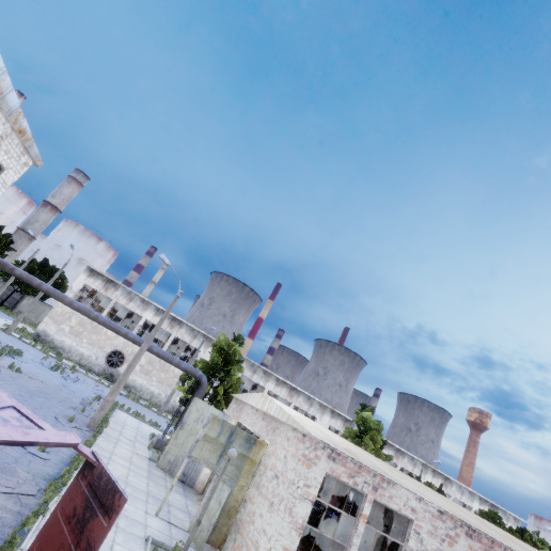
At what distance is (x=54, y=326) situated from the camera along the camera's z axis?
38.8 meters

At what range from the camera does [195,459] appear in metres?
13.6

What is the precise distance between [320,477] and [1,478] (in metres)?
9.33

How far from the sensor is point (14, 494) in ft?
31.5

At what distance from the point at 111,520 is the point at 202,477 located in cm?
1586

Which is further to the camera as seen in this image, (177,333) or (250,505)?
(177,333)

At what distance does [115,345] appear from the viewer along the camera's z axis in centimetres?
4041

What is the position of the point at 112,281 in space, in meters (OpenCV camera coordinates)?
(-19.85, 0.63, 41.73)

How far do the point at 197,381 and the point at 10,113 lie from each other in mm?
19928

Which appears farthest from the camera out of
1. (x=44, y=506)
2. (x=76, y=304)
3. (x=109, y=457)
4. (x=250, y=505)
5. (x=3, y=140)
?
(x=76, y=304)

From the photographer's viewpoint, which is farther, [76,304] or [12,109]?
[76,304]

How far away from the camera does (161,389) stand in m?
41.1

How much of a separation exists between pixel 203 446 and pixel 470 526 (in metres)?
10.1

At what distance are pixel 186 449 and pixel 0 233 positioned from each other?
4763cm

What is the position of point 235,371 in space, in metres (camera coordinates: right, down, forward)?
(-3.14, 7.44, 27.18)

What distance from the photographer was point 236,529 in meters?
12.9

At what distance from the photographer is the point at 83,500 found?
197 inches

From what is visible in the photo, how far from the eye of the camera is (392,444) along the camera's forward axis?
49.2 m

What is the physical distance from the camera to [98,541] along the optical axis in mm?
4401

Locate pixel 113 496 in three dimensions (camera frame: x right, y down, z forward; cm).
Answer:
(-216, 293, 471)

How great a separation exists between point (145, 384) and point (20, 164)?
28224 mm

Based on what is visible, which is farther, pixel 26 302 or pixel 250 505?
pixel 26 302

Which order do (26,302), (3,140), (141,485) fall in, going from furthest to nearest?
(26,302) > (3,140) > (141,485)
